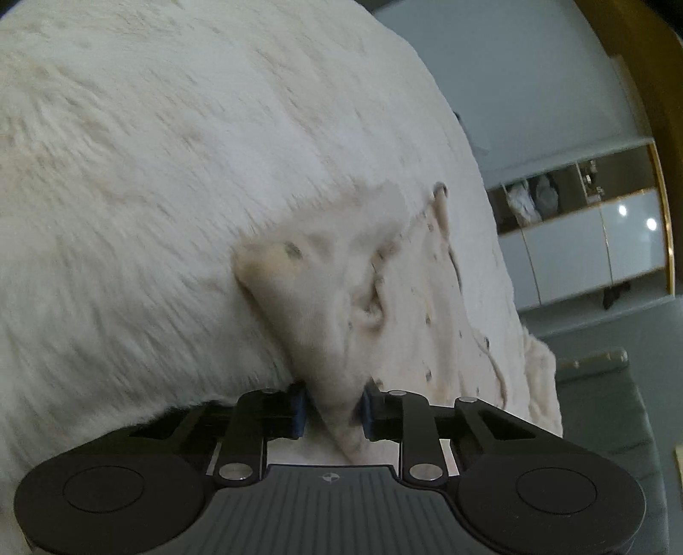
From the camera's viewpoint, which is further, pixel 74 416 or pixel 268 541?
pixel 74 416

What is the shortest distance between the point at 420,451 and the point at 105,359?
91mm

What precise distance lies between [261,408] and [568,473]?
0.084 m

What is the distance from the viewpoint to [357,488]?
0.054 meters

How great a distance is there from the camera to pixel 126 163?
0.296 feet

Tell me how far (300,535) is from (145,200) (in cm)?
11.1

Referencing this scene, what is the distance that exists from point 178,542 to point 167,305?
8.0cm

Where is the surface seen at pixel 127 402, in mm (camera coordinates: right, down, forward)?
(-64, 32, 80)

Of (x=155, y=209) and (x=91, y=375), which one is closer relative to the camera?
(x=91, y=375)

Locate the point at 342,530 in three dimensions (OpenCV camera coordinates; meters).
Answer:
(0.001, 0.038, 0.043)

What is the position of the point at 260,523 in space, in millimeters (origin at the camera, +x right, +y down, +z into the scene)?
(-13, 38, 43)

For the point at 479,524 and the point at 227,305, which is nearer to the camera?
the point at 479,524

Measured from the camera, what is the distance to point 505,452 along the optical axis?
60mm

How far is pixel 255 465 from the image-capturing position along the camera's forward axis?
2.36 inches

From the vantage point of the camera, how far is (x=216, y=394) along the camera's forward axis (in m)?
0.108

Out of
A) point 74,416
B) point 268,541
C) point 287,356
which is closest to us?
point 268,541

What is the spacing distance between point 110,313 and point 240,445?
0.056 m

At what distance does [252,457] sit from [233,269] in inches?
3.15

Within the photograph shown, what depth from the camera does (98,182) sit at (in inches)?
3.15

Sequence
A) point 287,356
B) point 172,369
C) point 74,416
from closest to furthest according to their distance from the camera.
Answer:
point 74,416
point 172,369
point 287,356

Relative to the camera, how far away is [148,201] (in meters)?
0.098

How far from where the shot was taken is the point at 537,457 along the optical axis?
0.056 metres

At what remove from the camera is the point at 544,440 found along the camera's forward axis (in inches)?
2.44
